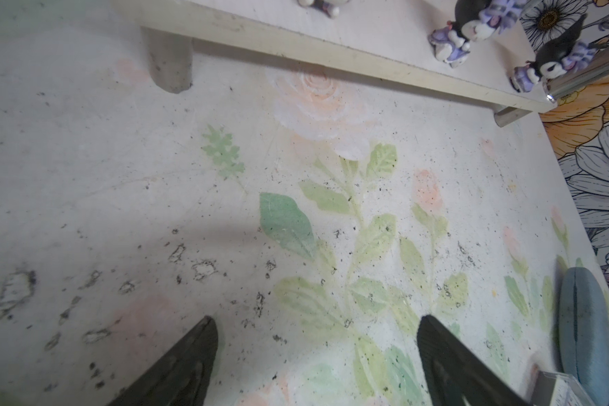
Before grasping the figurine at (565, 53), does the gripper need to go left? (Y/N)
N
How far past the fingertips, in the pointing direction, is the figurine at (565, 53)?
Approx. 0.189 meters
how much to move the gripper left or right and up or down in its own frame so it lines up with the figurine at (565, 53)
Right 0.237 meters; up 0.104 meters
